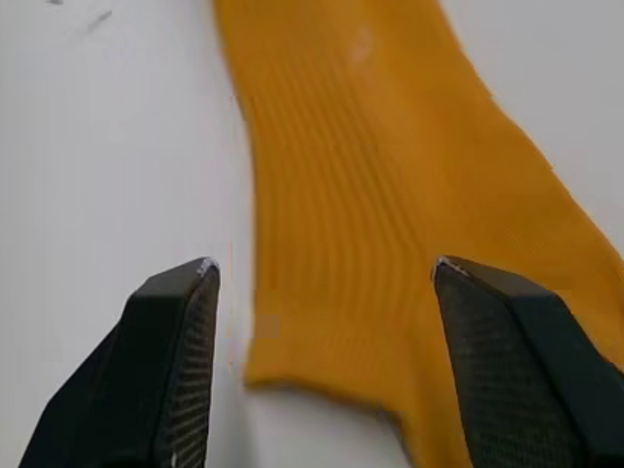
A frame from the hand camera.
the spot at (470, 369) camera distance:
8.9 cm
the spot at (29, 2) range from camera:
18.3 cm
far object the spot at (555, 319) vs the spot at (523, 248):
The spot at (523, 248)
